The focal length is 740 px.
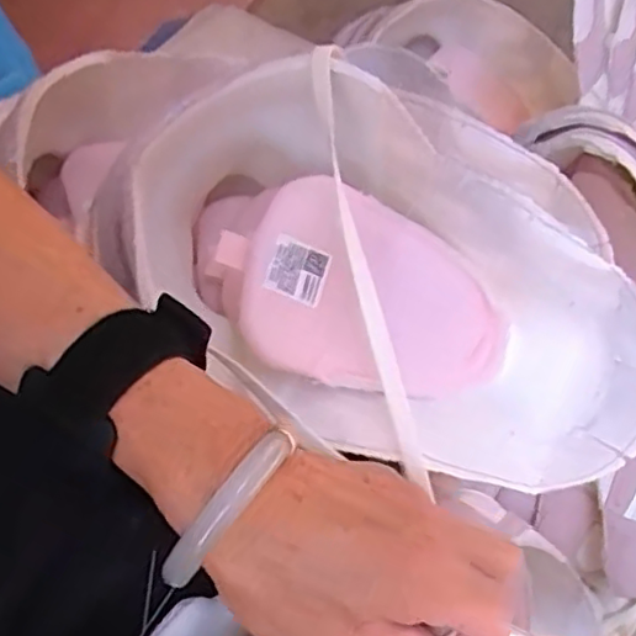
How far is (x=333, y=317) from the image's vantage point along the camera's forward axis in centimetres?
33.3

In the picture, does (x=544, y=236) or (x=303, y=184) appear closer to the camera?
(x=544, y=236)

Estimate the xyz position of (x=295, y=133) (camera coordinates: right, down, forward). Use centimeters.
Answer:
(-0.8, -8.1, 35.7)

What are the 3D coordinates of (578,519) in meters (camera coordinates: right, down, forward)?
(0.171, 0.132, 0.456)

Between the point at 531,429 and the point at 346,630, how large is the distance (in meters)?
0.139

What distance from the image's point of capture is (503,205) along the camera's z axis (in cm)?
30.6

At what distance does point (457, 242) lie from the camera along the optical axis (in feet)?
1.108

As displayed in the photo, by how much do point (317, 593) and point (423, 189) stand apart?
190 mm

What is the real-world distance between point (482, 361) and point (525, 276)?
4.3 cm

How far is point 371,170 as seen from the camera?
13.77 inches

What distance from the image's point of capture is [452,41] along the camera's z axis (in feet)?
2.576

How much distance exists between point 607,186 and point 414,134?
22.4 centimetres

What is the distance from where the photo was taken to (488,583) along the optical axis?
247 millimetres

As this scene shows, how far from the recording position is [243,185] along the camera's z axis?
447 mm

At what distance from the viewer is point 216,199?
44.4 centimetres

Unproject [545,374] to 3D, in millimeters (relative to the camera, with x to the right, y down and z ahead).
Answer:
(107, 27, 339)

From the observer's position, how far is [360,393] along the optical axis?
328mm

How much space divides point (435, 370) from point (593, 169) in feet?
0.745

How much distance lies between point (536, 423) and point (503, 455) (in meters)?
0.023
